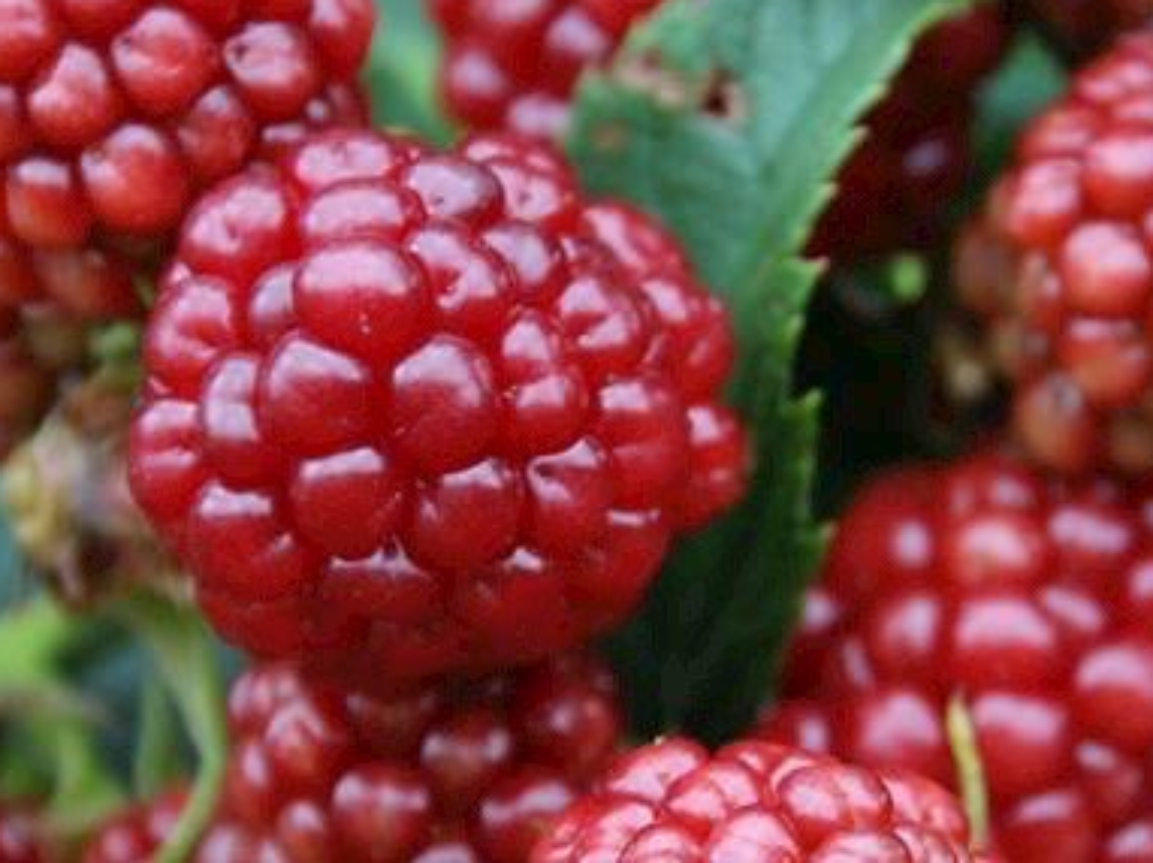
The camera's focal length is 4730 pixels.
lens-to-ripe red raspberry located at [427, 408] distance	16 cm
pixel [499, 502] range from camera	16 cm
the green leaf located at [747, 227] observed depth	18 cm
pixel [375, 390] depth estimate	16 cm
